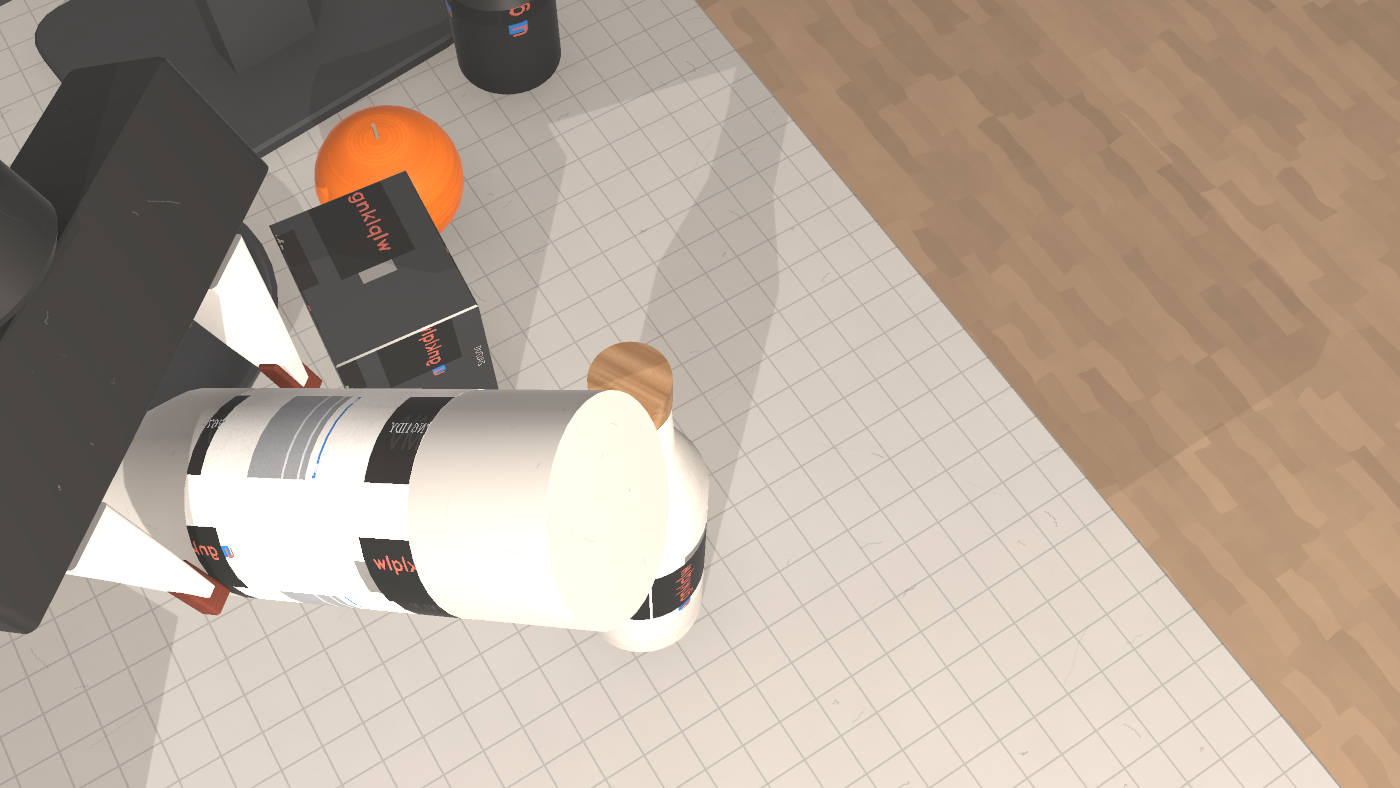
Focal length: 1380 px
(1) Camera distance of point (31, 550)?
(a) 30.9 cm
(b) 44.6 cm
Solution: a
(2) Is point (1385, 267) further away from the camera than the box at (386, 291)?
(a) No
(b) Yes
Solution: b
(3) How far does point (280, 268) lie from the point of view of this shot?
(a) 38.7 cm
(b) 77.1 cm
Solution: b
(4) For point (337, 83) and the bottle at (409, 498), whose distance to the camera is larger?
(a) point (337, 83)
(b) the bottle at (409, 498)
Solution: a
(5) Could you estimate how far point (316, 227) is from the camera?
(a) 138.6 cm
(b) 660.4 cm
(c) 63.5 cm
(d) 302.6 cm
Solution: c
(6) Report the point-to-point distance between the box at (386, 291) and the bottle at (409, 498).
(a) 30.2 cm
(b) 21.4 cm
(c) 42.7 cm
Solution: a
